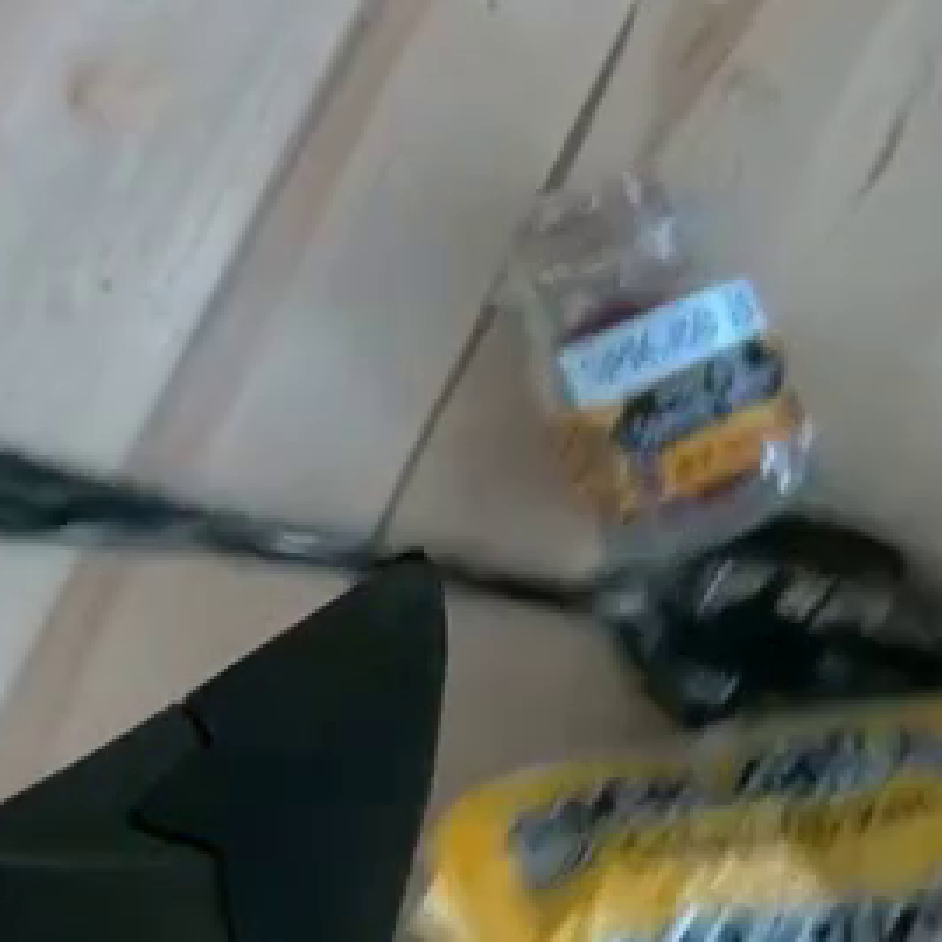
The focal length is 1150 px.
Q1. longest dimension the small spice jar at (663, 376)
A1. Around 0.059m

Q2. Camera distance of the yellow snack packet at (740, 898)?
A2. Around 0.160m

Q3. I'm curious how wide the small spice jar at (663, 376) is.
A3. Around 0.037m

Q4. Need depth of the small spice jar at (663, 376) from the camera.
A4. Around 0.172m

